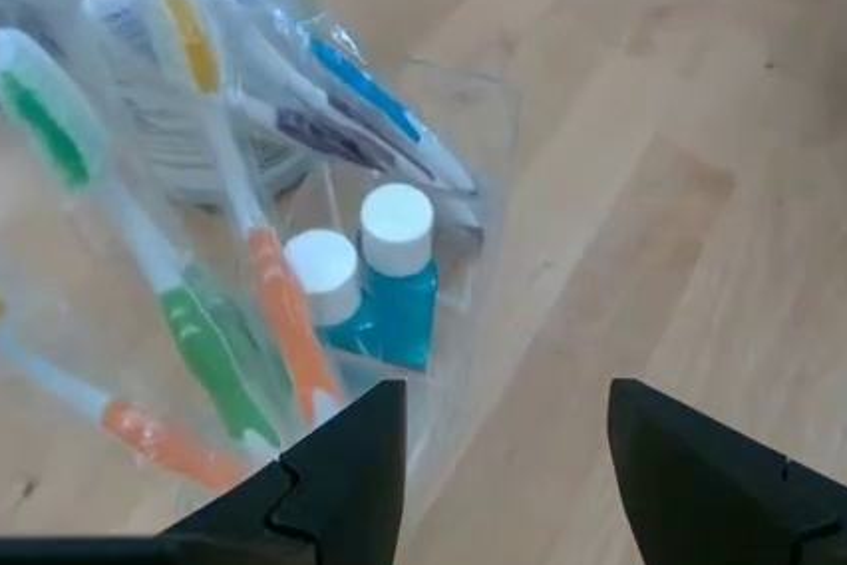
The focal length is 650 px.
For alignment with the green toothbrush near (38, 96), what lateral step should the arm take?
left: 8.6 cm
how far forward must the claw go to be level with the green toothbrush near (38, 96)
approx. 2.7 cm
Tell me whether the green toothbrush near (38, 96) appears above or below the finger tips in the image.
above
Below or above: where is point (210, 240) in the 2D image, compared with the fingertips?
above
